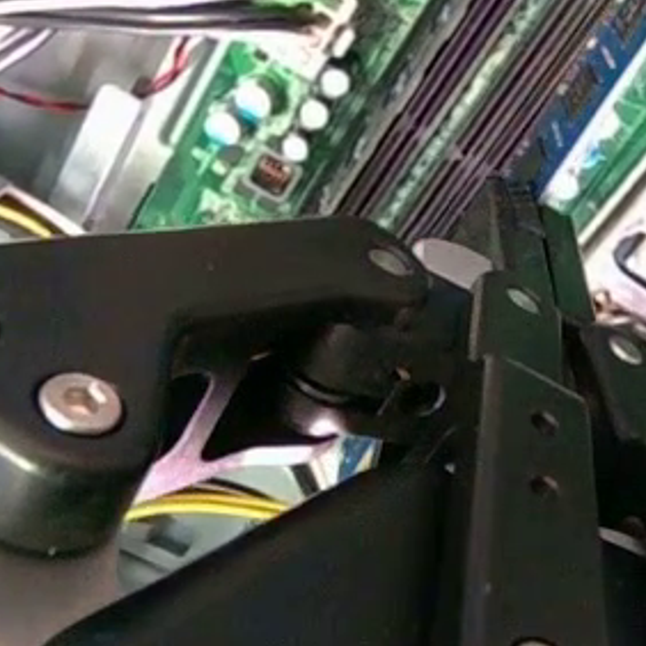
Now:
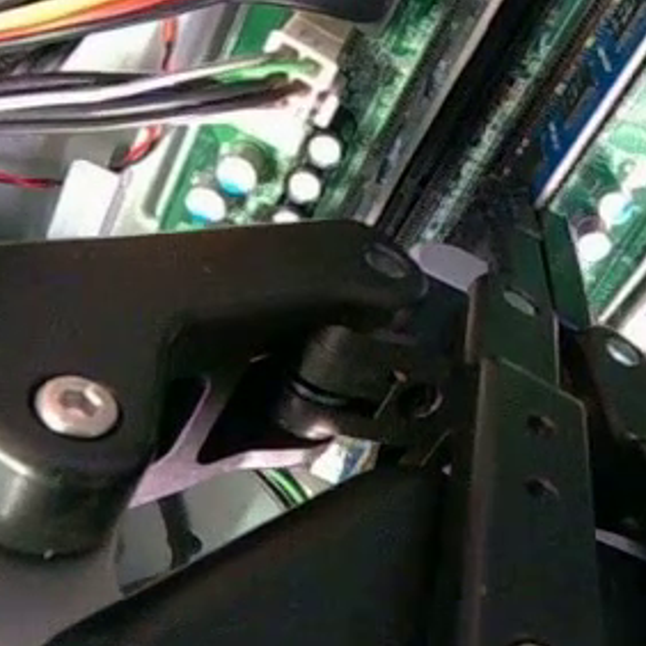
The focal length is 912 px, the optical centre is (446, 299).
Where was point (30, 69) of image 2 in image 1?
out of view
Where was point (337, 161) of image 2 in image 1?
[344, 96]
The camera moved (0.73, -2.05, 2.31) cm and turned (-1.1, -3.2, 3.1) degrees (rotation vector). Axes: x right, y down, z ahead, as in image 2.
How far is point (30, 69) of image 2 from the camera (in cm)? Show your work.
In image 1: out of view, so can't triangulate
Depth by eye ≈ 12.6 cm
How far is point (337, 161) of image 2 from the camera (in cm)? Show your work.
In image 1: (344, 96)
Lens distortion: small
Corrected for the turn = (344, 96) rotated by (1.1, 3.2, -3.1) degrees = (384, 83)
Parallax in y = 83 - 161 = -78 px
Pixels from centre = 83 - 299 = -216 px
Depth = (focal length × move down - pixels from centre × move ahead) / parallax = (912 × (-2.05) - (-216) × 2.31) / (-78) = (-1869.6 - (-498.96)) / (-78) = -1370.64 / (-78) = 17.6 cm
